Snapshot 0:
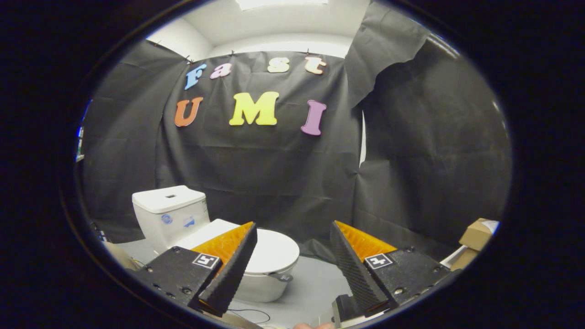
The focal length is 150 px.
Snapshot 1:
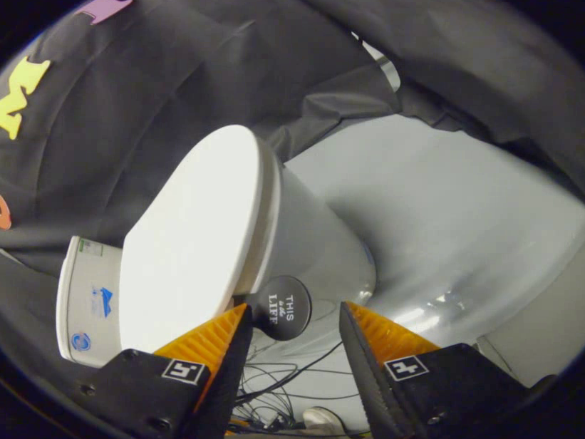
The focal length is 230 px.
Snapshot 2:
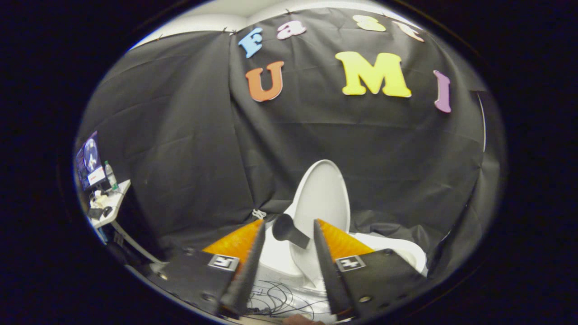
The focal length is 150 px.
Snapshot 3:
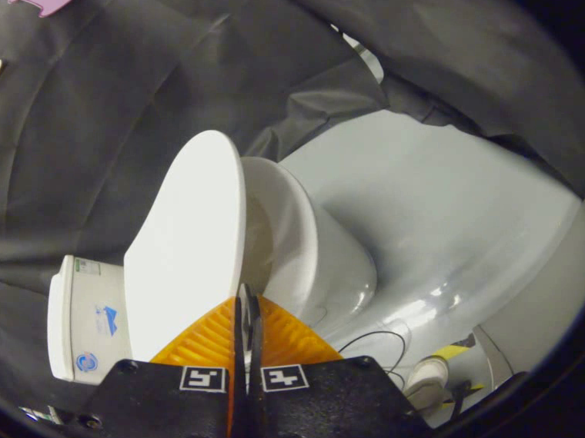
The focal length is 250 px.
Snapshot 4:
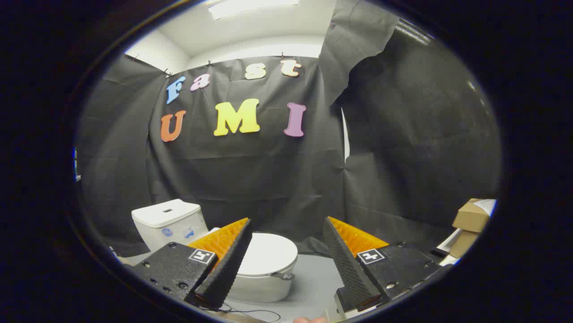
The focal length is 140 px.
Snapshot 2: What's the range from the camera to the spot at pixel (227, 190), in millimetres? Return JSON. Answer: {"value_mm": 1195}
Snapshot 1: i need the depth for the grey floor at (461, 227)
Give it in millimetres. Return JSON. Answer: {"value_mm": 372}
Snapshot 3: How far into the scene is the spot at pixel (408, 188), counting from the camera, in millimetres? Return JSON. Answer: {"value_mm": 562}
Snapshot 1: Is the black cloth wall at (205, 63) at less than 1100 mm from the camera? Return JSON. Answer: {"value": true}
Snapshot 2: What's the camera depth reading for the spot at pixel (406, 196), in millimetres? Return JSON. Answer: {"value_mm": 785}
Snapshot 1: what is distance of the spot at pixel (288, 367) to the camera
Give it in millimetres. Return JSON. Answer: {"value_mm": 453}
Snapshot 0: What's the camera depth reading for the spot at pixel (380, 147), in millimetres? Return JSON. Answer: {"value_mm": 770}
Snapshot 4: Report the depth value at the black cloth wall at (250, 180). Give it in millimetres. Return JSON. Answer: {"value_mm": 1117}
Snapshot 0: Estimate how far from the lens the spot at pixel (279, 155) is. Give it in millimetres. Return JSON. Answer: {"value_mm": 1124}
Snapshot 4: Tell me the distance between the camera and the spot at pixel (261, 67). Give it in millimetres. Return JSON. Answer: {"value_mm": 1126}
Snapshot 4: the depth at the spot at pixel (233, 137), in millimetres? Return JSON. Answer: {"value_mm": 1099}
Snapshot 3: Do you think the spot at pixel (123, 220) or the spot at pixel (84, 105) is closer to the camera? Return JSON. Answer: {"value": "spot at pixel (84, 105)"}
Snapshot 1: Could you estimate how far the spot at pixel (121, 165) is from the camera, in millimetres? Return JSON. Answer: {"value_mm": 717}
